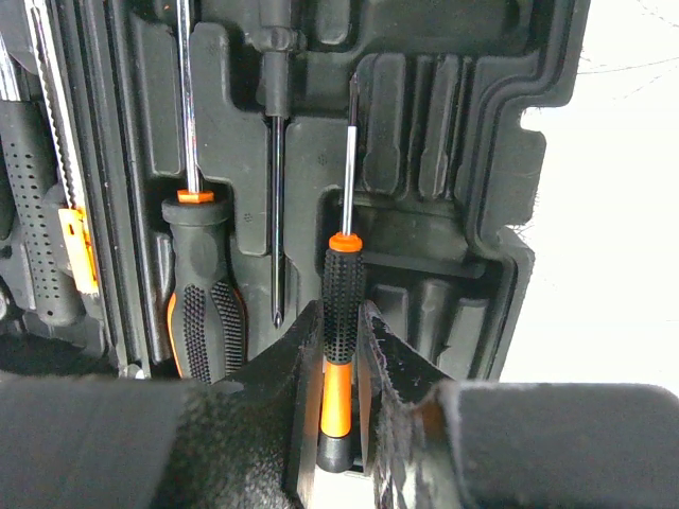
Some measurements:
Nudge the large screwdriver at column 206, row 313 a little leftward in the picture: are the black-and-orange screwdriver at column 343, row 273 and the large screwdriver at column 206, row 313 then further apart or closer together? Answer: further apart
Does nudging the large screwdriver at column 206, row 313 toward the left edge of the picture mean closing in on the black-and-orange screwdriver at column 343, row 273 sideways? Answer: no
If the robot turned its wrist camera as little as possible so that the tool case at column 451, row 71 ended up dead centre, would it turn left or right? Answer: right
